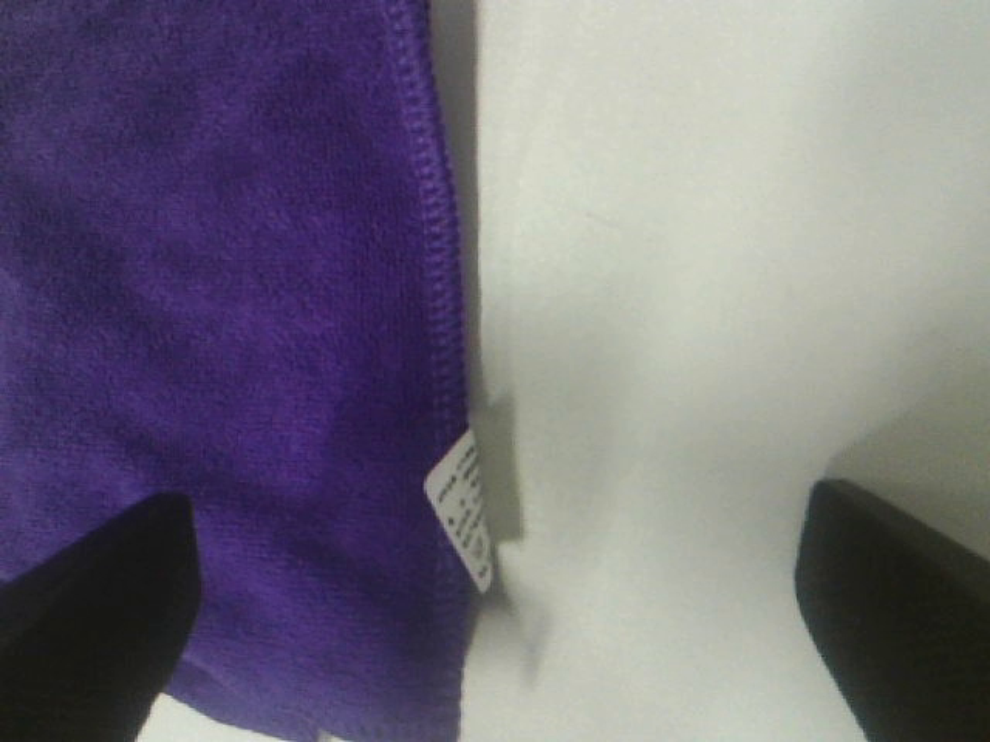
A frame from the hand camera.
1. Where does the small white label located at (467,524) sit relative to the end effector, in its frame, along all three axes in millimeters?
5mm left; 1mm up; 5mm forward.
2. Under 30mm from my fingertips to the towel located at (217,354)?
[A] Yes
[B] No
B
